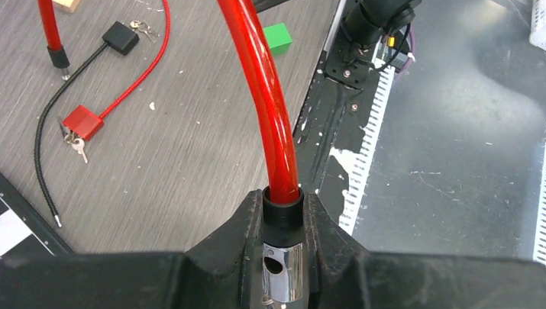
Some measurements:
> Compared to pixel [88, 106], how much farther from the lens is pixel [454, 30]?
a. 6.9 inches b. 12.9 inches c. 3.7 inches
a. 6.9 inches
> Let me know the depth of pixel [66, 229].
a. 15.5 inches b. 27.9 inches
a. 15.5 inches
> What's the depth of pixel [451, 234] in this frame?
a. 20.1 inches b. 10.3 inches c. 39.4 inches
a. 20.1 inches
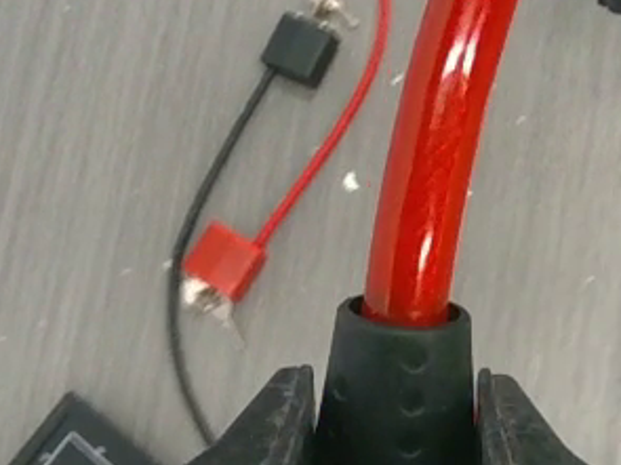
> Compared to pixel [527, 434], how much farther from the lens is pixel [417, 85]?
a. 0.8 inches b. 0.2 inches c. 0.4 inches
a. 0.8 inches
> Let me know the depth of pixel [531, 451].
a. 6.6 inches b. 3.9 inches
b. 3.9 inches
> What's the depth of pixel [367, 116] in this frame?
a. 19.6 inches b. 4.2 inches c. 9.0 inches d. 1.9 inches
a. 19.6 inches
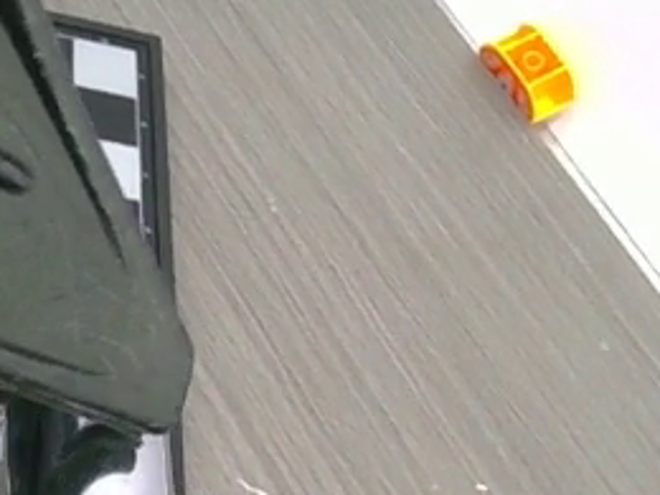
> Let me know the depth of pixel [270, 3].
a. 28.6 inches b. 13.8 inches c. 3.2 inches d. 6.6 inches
a. 28.6 inches
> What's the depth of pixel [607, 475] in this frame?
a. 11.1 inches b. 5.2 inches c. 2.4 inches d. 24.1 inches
d. 24.1 inches
